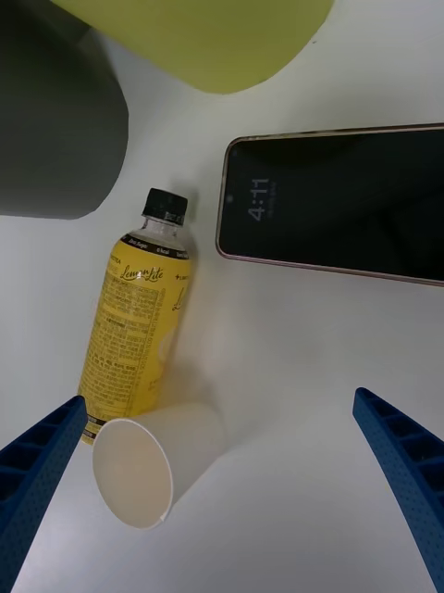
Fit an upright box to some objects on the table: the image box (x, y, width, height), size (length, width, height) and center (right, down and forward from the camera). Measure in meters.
white paper cup: [92, 403, 133, 126]; [0.069, 0.067, 0.084]; [-0.039, 0.113, 0.269] m

